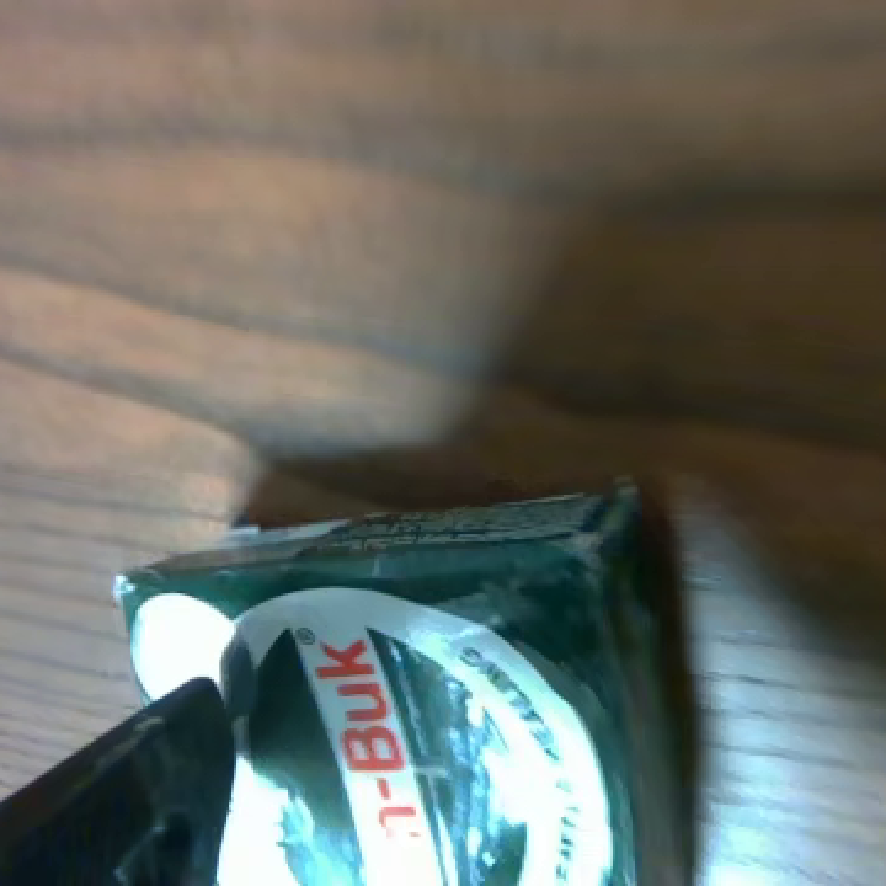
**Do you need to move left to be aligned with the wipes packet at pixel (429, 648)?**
yes

